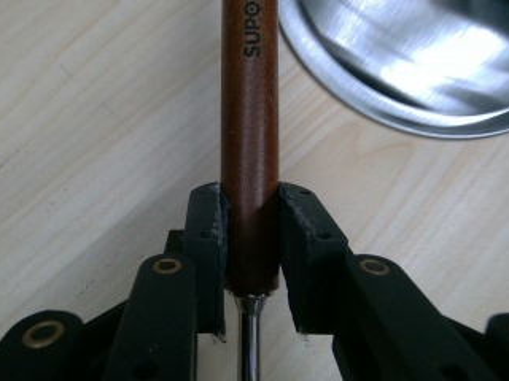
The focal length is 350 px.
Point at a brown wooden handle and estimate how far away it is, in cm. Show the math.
Location: (253, 189)
Endpoints: (221, 148), (277, 148)
Size in pixels = 277 - 221 = 56 px
Actual size ≈ 1.6 cm
Distance = focal length * actual size / size in pixels = 350 * 1.6 / 56 = 10.0 cm
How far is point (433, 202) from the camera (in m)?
0.135
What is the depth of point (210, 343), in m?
0.106
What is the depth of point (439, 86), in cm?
14.2
